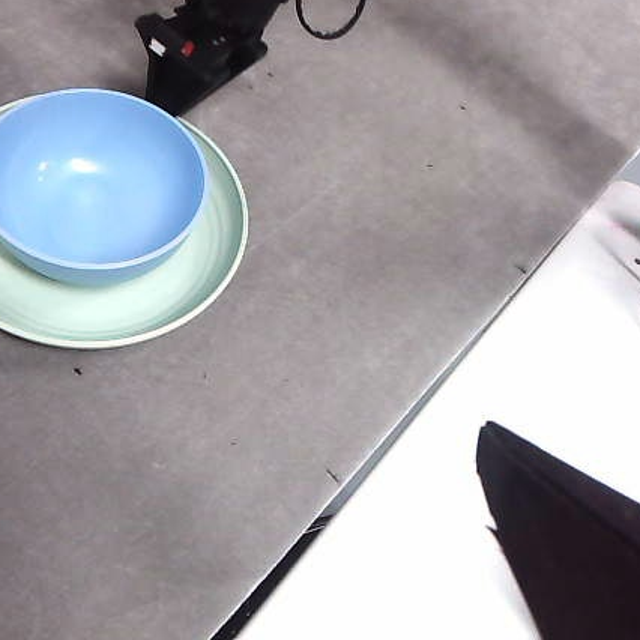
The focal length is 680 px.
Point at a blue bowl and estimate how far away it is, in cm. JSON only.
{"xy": [90, 178], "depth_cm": 45.8}
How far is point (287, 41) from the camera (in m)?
0.583
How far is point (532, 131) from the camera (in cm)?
57.3
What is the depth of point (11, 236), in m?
0.381
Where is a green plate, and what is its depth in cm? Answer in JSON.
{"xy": [44, 310], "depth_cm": 40.6}
